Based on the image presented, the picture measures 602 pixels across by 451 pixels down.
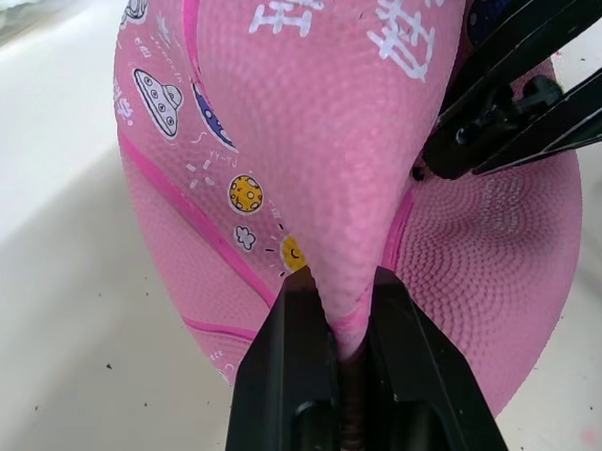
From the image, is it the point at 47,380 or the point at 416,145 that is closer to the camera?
the point at 416,145

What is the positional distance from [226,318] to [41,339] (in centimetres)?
13.1

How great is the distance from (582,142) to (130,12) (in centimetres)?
13.2

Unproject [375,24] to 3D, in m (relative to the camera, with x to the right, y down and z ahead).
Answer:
(0.011, -0.031, 0.063)

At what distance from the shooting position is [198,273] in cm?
13.7

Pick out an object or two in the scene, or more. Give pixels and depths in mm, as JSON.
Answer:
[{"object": "pink hat", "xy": [315, 118], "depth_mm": 61}]

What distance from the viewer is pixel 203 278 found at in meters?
0.137

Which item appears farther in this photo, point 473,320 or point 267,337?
point 473,320

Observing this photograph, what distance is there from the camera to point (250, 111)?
67mm

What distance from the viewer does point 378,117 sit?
61 mm

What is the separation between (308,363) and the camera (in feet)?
0.196

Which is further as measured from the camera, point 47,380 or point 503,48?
point 47,380

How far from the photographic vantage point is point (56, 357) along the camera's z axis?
7.87 inches

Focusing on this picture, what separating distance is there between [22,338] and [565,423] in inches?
10.19

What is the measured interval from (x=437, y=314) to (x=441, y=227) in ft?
0.106

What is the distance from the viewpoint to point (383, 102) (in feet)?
0.201

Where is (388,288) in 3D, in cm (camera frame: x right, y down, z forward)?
(1.6, 1.2, 7.7)

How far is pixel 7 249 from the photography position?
0.233m
